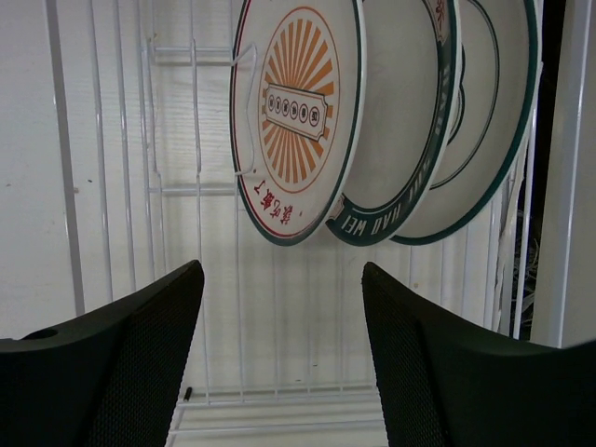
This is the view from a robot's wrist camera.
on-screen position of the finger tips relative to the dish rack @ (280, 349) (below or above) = above
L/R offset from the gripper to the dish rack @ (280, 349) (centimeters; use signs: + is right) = -1.1
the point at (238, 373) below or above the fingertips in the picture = below
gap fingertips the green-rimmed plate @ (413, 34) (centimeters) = 13.4
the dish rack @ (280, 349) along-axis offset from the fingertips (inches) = 1.9
